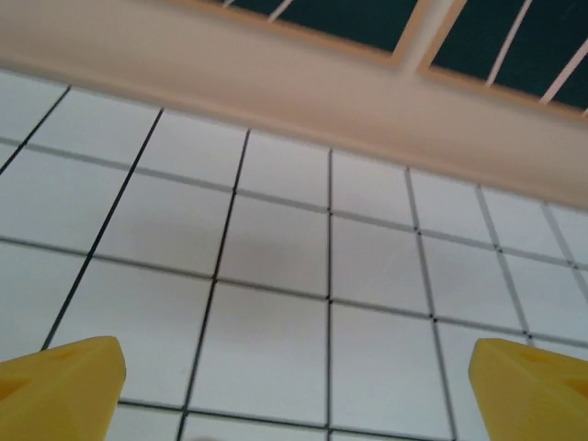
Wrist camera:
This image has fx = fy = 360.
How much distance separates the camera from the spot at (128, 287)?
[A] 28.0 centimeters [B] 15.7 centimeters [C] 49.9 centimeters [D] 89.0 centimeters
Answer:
A
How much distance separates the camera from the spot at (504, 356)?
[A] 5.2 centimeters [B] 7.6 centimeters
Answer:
B
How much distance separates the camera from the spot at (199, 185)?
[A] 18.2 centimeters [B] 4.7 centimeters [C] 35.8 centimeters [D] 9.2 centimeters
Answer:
C
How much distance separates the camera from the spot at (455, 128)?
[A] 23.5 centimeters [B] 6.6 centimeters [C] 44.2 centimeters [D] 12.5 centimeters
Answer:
C
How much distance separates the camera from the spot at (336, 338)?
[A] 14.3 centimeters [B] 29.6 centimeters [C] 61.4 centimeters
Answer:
B
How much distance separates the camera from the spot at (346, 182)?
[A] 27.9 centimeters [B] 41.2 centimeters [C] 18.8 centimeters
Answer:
B
